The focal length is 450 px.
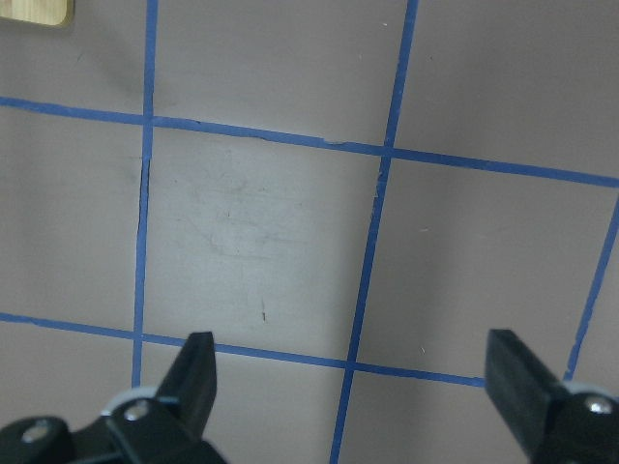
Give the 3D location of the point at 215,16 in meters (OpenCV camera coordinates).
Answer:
(-0.096, -0.202, 0.427)

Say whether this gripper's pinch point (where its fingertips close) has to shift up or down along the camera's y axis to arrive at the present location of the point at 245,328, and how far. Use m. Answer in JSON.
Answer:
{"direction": "down", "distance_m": 0.069}

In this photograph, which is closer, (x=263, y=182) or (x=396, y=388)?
(x=263, y=182)

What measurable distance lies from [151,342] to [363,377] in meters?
0.241

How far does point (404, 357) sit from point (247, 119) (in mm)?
306

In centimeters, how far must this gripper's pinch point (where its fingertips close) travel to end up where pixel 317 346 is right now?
35.6

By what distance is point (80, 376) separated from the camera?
521 mm

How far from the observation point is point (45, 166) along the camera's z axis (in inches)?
18.29

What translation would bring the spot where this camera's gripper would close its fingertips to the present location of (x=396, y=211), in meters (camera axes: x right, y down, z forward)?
(0.069, -0.058, 0.305)

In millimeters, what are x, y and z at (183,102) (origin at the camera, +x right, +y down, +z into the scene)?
(-132, -126, 446)

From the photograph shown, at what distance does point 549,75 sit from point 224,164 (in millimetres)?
326

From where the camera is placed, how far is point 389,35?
425 mm

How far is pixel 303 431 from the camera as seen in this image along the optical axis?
1.735 feet

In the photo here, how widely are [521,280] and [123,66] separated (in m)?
0.459

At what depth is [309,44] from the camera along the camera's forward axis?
430 millimetres

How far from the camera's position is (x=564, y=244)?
0.467 meters

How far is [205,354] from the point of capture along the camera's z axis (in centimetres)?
13.2

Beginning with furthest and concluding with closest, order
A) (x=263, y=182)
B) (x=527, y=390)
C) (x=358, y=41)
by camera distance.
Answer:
(x=263, y=182), (x=358, y=41), (x=527, y=390)

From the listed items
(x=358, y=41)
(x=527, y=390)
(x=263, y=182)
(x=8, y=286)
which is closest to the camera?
(x=527, y=390)

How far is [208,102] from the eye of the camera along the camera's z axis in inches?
17.52

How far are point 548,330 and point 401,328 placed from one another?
159 mm

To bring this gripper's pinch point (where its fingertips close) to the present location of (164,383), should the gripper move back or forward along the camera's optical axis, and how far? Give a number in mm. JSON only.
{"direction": "back", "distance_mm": 47}

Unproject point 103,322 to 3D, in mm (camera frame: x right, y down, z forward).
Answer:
(-238, 103, 504)

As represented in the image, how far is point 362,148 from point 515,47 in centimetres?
17.0

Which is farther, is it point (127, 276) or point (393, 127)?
point (127, 276)

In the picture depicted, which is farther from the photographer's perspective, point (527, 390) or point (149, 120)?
point (149, 120)

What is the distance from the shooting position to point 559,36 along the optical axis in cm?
42.1
